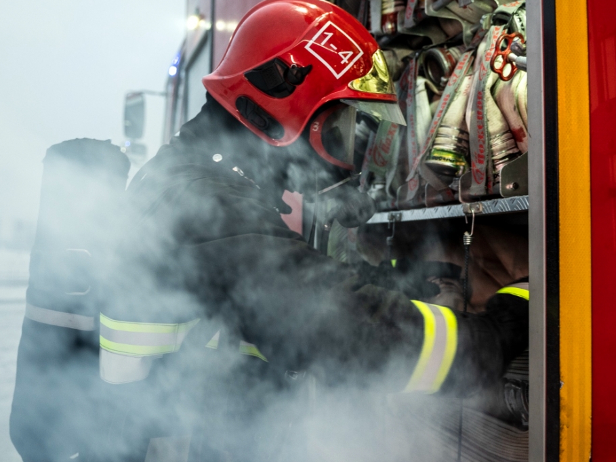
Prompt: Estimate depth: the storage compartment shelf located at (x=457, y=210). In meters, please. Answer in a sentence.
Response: The distance between the camera and the storage compartment shelf located at (x=457, y=210) comes out to 1.29 m.

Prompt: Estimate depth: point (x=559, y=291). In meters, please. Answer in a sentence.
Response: The distance between the camera and point (x=559, y=291) comes out to 0.80 m.

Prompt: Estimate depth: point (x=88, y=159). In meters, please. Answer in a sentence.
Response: The distance between the camera and point (x=88, y=159) comes out to 1.28 m.

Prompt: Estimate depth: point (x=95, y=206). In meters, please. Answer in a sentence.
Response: The distance between the camera and point (x=95, y=206) comes out to 1.31 m.

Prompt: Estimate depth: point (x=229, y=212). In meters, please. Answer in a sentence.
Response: The distance between the camera and point (x=229, y=212) comes out to 0.98 m.

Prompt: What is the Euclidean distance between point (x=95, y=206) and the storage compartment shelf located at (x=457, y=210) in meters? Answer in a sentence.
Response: Measured point to point, point (x=95, y=206) and the storage compartment shelf located at (x=457, y=210) are 0.70 m apart.

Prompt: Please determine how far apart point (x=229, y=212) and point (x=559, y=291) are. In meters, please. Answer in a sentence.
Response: As the crow flies, point (x=229, y=212) to point (x=559, y=291) is 0.46 m.

